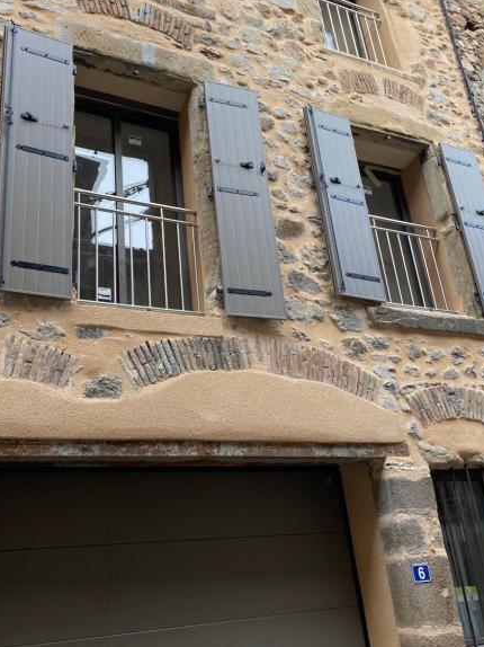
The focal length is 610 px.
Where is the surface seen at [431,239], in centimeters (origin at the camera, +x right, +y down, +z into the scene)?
(160, -71, 518)

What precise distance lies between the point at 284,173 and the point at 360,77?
1516 millimetres

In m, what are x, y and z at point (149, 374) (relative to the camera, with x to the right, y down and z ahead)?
(-0.51, 0.28, 3.34)

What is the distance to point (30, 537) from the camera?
3396mm

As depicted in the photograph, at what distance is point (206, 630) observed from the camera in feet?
12.0

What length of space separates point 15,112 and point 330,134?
7.85 feet

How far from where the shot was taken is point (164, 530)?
3.77 meters

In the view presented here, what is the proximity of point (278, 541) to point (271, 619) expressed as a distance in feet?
1.48

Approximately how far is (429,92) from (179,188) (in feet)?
9.31

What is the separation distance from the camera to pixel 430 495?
3.96 metres

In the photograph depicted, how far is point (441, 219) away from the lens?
17.1ft

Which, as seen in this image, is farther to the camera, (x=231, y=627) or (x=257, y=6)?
(x=257, y=6)

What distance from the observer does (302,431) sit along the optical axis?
3.65m

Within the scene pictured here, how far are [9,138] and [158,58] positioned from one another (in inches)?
55.8

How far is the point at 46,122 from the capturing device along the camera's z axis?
3564 millimetres

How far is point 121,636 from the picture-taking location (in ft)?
11.2

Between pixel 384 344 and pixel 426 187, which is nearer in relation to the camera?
pixel 384 344

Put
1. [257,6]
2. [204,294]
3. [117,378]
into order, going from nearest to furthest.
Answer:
[117,378] → [204,294] → [257,6]

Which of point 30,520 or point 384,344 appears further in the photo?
point 384,344

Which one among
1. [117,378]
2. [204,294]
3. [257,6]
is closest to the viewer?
[117,378]

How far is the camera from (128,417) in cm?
317

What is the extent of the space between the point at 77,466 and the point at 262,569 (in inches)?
57.3

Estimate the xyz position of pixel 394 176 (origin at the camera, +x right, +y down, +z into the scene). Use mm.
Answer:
(1430, -1382, 5683)
